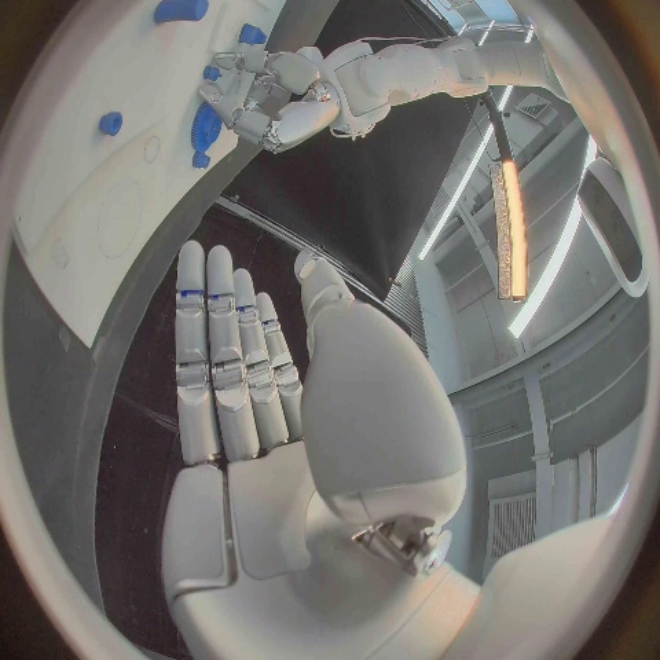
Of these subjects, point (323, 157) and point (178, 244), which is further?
point (323, 157)

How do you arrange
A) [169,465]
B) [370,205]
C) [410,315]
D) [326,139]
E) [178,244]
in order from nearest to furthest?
1. [178,244]
2. [169,465]
3. [326,139]
4. [370,205]
5. [410,315]

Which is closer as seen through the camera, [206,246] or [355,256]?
[206,246]

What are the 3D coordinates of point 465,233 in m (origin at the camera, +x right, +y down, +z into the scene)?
(2.213, -1.195, 2.221)

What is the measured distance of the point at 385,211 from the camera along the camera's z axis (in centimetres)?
90.6

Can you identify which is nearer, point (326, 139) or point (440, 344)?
point (326, 139)

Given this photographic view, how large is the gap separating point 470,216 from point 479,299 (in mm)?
967

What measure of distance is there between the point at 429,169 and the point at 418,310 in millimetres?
1224

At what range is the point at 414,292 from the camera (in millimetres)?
1835

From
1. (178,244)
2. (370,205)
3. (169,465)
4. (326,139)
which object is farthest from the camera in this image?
(370,205)

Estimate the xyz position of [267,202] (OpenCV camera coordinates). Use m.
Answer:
(-0.296, -0.543, 0.881)

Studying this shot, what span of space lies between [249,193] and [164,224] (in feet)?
2.688

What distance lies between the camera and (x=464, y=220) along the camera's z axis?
2.084 meters

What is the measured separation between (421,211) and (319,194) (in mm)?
579

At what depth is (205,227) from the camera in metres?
0.702

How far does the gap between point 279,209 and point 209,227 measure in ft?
1.240

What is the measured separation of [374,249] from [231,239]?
80.6 cm

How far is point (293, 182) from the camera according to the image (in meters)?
0.815

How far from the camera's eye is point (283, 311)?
32.55 inches

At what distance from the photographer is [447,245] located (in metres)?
2.525

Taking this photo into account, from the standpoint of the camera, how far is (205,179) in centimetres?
24.8

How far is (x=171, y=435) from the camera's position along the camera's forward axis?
516mm

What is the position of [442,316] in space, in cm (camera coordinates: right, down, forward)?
(155.3, -12.8, 211.7)
